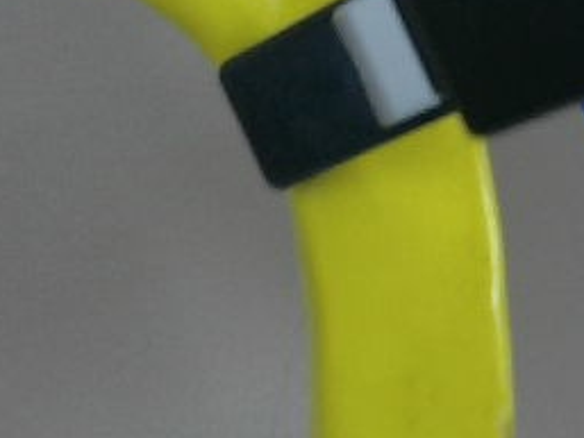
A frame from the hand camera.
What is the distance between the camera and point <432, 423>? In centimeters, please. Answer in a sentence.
The z-distance from the camera to point <432, 423> is 16.7cm.

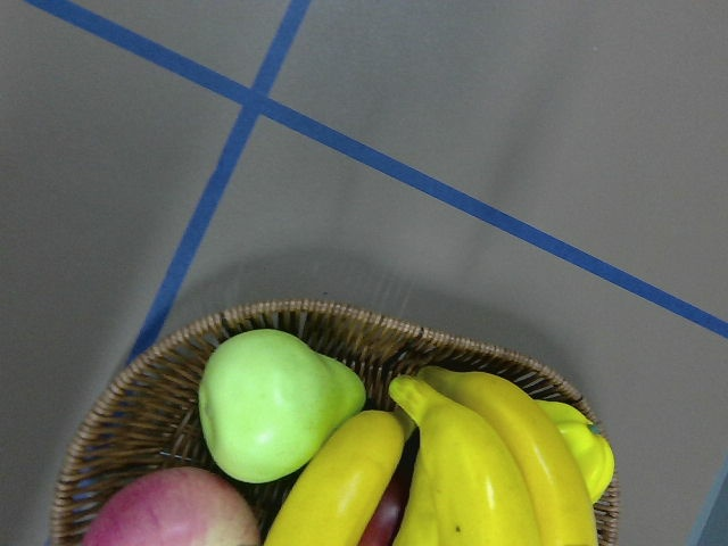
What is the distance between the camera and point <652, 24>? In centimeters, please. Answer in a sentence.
The z-distance from the camera to point <652, 24> is 33.6cm.

